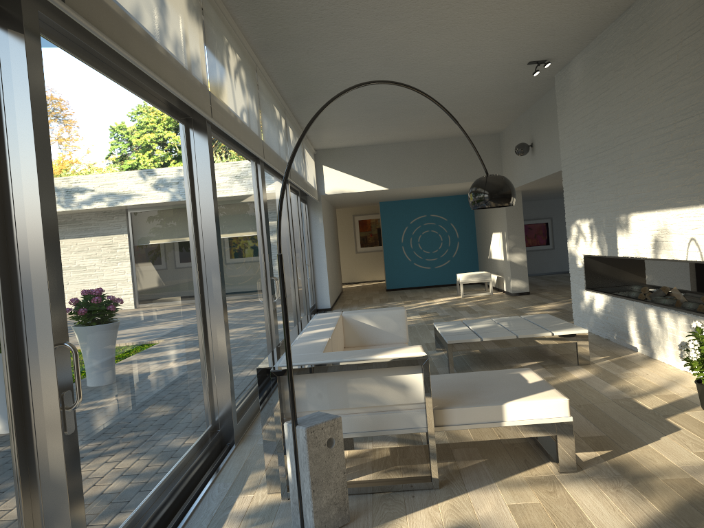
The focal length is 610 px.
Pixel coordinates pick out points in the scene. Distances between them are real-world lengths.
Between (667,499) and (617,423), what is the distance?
1076mm

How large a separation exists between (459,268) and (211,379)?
11.5 m

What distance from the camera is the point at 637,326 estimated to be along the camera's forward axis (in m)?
5.61

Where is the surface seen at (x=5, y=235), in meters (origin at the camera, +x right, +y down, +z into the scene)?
(-1.14, -0.07, 2.00)

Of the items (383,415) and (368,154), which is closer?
(383,415)

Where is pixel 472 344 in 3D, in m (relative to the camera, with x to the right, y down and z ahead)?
(1.06, 0.78, 5.34)

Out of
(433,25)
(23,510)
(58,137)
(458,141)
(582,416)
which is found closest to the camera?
(23,510)

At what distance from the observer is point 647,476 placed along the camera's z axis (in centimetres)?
291

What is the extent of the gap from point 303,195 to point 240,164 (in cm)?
592

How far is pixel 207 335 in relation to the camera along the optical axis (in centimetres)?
388

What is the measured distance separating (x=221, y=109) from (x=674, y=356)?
403 centimetres

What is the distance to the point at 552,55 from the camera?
6510 mm

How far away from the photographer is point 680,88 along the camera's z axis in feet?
14.8

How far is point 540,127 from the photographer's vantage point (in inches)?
343

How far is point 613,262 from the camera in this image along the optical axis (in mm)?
6924

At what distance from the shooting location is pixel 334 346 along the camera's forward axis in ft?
13.0

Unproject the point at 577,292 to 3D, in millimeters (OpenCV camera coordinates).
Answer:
(2664, 429, 7190)

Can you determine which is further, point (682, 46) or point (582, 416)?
point (682, 46)

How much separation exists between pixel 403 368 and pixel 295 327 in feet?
5.34

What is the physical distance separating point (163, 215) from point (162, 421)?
3.55 feet

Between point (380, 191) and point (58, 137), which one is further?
point (380, 191)

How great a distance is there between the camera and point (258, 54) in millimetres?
5662

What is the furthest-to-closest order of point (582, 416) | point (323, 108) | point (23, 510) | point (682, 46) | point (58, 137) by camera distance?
point (682, 46), point (582, 416), point (323, 108), point (58, 137), point (23, 510)
